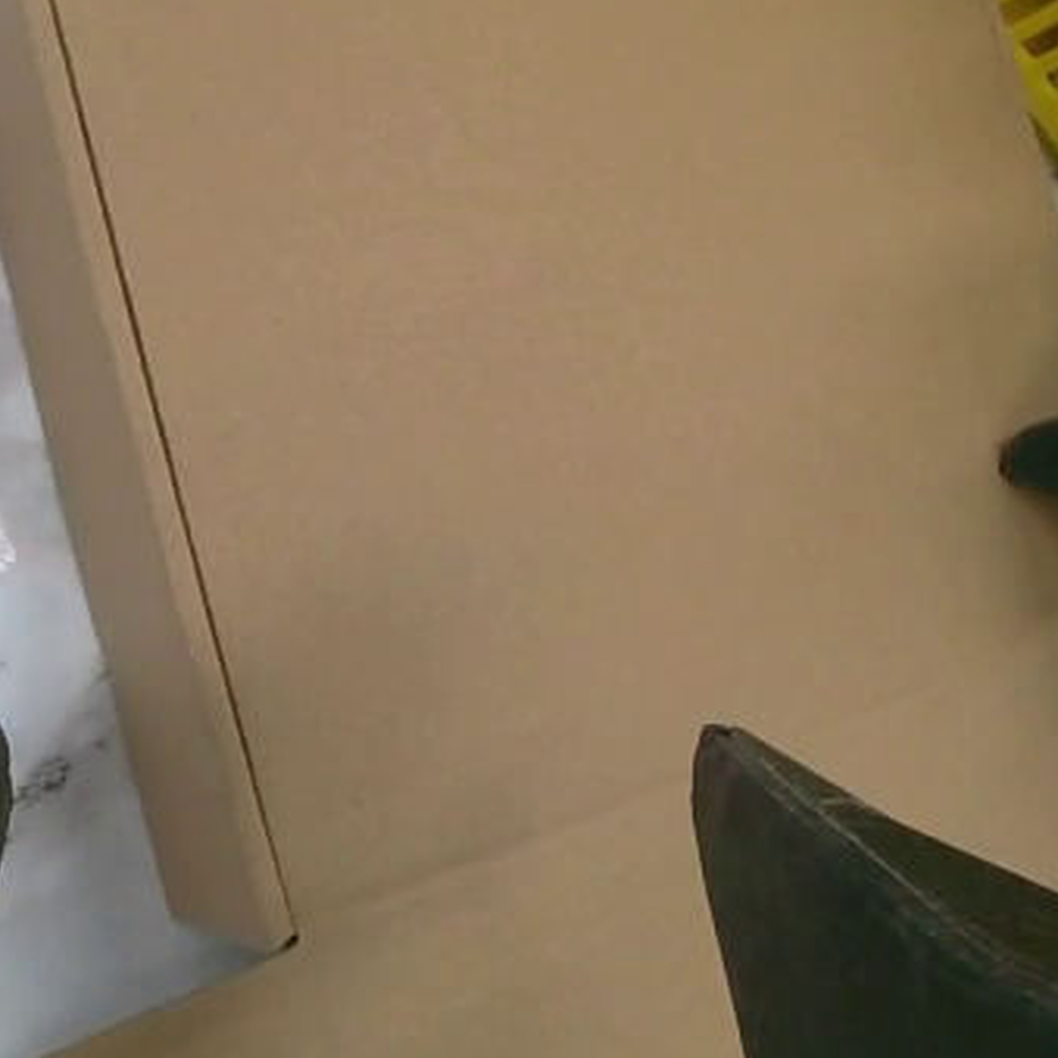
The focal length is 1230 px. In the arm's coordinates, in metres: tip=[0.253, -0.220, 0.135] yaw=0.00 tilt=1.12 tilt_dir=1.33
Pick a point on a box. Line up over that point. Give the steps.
Box: at (575, 401)
Spot straight below the gripper: (181, 780)
Offset right in the image ≈ 0.072 m
Offset up in the image ≈ 0.074 m
Image right, in the arm's axes = (cos(yaw), sin(yaw)) = (cos(0.00), sin(0.00)) = (1.000, 0.000)
Image up, in the arm's axes = (-sin(yaw), cos(yaw)) = (0.000, 1.000)
Move = offset right × image right + offset up × image up = 0.072 × (1.000, 0.000) + 0.074 × (0.000, 1.000) = (0.072, 0.074) m
Goal = tip + move = (0.253, -0.220) + (0.072, 0.074) = (0.325, -0.146) m
Length of the move = √(0.072² + 0.074²) = 0.103 m
Already lined up (within 0.02 m)? 0.103 ≥ 0.02, so no
